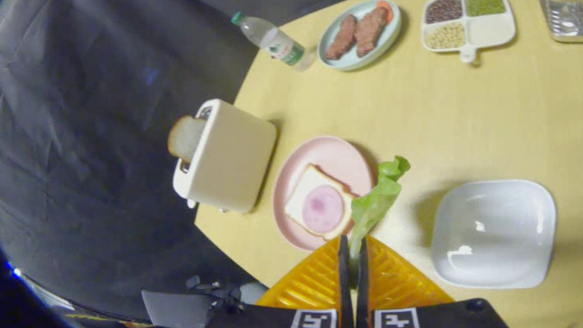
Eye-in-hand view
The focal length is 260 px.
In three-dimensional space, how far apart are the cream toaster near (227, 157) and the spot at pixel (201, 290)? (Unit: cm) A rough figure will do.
approx. 76 cm
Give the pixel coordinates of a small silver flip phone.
no small silver flip phone in view
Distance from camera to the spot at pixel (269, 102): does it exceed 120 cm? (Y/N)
N
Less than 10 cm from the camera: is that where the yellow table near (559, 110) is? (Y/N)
N
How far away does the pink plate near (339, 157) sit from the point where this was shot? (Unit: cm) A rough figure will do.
approx. 41 cm
